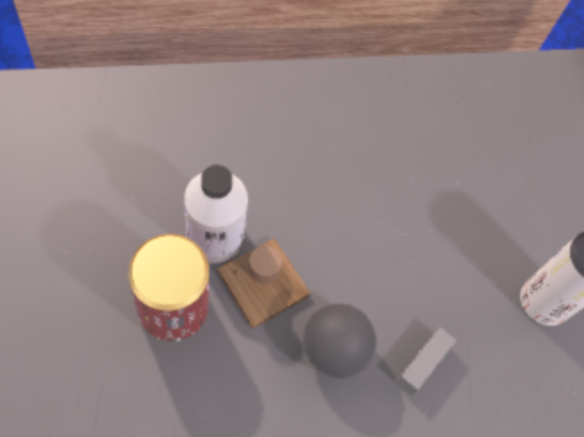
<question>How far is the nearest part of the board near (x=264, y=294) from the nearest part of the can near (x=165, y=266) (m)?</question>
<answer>0.02 meters</answer>
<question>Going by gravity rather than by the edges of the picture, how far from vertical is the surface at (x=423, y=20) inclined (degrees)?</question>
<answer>0 degrees</answer>
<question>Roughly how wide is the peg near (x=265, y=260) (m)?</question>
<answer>0.03 meters</answer>
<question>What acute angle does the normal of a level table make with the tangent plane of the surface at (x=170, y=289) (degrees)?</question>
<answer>90 degrees</answer>
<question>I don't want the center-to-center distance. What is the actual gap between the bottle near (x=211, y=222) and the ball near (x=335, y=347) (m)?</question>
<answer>0.11 meters</answer>
